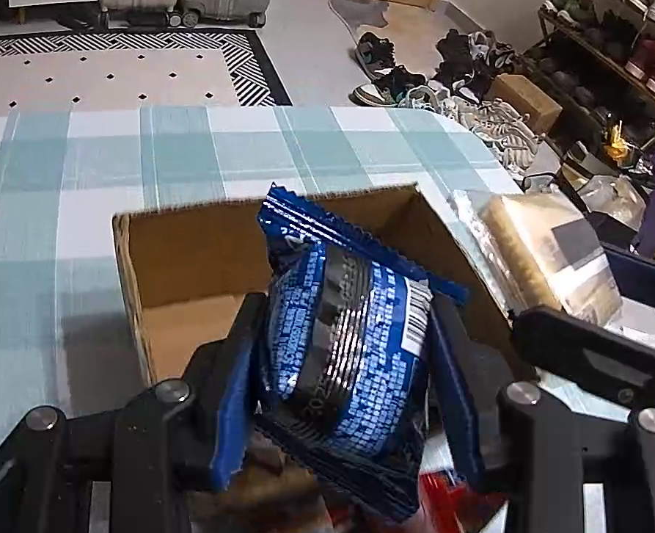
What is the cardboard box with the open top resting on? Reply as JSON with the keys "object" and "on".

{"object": "cardboard box", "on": "table with a checked tablecloth"}

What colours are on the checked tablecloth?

The tablecloth is white and light blue-green.

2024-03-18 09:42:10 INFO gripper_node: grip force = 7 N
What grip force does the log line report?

7 N

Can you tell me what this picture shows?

A gripper holds a shiny wrapped packet over an open cardboard box on a table with a checked cloth, with shoes and a patterned rug on the floor behind.

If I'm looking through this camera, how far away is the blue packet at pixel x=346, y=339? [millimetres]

105

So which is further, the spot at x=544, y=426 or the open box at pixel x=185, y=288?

open box at pixel x=185, y=288

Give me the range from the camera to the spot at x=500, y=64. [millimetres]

1893

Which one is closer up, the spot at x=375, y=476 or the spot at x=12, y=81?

spot at x=375, y=476

